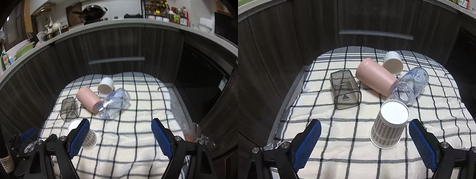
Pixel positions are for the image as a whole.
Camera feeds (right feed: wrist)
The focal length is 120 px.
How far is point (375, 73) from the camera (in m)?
0.317
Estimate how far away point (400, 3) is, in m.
0.664
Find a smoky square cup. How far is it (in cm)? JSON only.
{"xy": [345, 90], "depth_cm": 27.9}
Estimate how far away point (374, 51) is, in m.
0.516
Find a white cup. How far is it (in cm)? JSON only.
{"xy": [393, 65], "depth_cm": 38.0}
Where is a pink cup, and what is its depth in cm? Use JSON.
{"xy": [376, 77], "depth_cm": 31.5}
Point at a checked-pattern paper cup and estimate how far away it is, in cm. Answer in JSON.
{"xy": [389, 126], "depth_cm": 18.6}
